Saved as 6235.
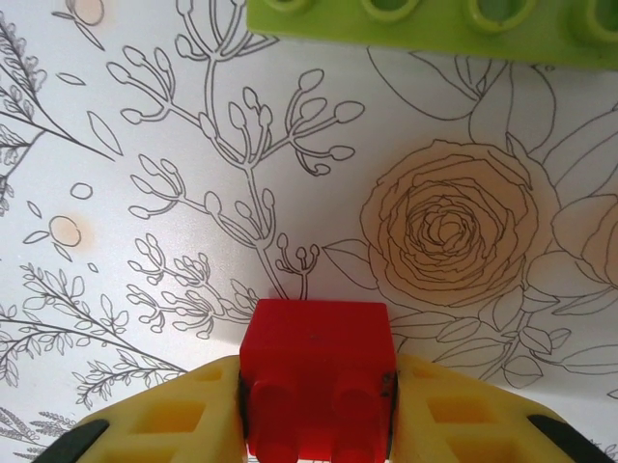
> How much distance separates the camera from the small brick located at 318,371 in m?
approx. 0.077 metres
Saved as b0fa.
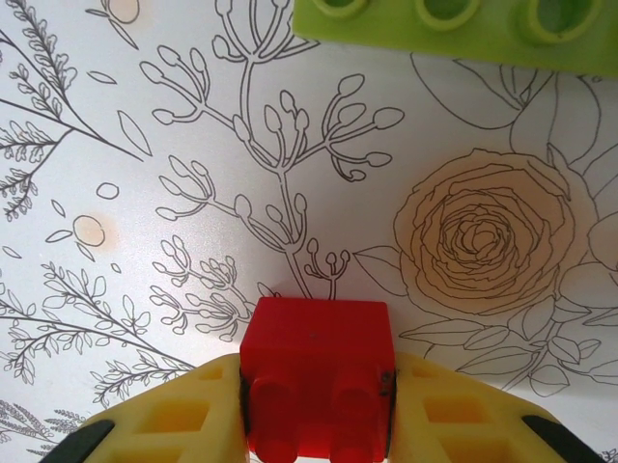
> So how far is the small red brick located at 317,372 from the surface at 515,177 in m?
approx. 0.057 metres
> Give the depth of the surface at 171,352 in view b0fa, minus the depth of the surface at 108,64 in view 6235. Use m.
0.028 metres
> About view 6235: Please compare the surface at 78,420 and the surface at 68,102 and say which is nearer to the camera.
the surface at 68,102
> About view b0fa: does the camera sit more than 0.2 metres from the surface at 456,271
no
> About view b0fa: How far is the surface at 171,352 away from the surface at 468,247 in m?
approx. 0.086 metres
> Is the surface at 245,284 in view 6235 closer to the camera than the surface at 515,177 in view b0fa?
no
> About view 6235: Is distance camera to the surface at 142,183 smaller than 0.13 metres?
yes
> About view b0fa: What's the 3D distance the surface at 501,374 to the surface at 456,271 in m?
approx. 0.032 metres
